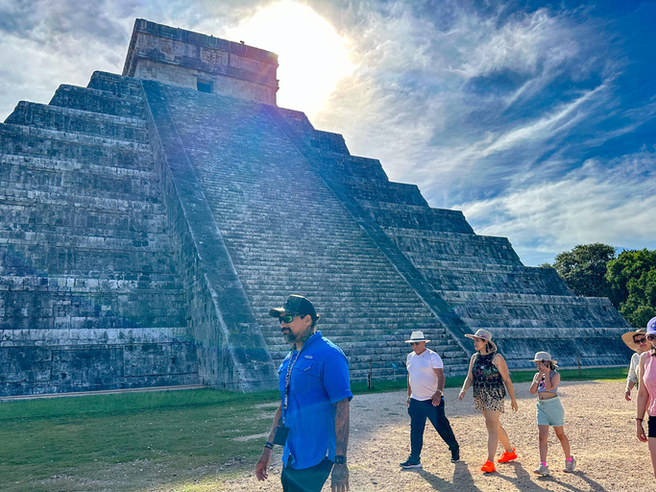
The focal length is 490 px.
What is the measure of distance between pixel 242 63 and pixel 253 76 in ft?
3.10

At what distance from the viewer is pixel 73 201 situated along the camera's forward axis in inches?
601

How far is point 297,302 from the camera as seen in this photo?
3395 millimetres

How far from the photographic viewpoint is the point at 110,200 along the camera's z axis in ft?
51.6

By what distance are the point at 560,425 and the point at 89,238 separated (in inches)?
518

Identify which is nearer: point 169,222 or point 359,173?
point 169,222

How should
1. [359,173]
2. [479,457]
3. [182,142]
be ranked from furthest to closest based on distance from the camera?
[359,173] → [182,142] → [479,457]

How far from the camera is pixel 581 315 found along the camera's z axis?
1994 cm

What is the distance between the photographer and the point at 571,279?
1736 inches

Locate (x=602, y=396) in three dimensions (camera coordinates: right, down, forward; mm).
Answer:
(5799, 3173, 10300)

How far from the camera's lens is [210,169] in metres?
18.5

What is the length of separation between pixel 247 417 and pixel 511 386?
4.27m

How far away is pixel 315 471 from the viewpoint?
310 centimetres

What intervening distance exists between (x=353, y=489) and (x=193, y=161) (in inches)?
622

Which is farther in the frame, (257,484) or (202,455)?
(202,455)

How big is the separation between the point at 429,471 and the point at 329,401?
2.78 m

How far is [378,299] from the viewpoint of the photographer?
48.8 feet

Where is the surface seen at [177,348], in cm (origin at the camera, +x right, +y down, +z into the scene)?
(-376, 255, 1228)

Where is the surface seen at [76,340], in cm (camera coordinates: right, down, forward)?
(-581, 219, 1138)

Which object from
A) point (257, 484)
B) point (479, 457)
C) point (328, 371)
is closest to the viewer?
point (328, 371)

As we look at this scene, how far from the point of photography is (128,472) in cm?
530

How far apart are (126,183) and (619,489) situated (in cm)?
1646
